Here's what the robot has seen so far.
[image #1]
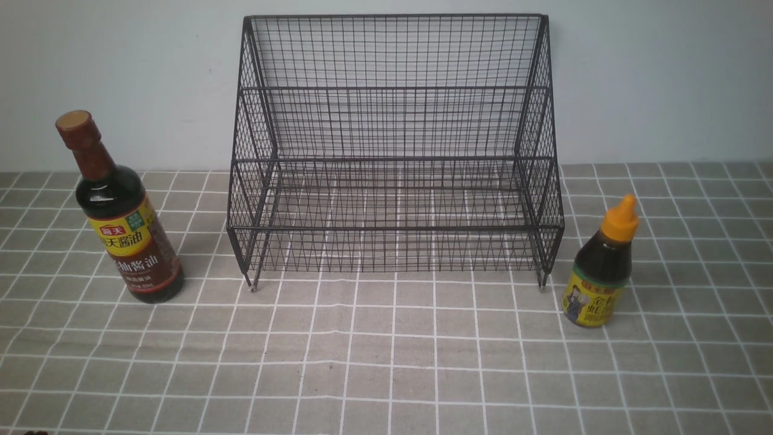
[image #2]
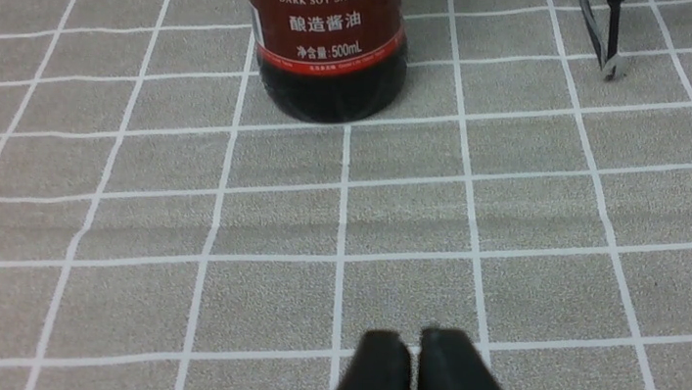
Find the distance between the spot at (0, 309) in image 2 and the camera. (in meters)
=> 0.310 metres
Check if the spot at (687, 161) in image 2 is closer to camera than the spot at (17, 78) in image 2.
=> Yes
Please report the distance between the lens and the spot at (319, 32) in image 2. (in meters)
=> 0.338 metres
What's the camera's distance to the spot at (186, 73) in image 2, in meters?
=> 0.408 metres
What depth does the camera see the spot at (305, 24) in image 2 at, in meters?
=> 0.336 metres
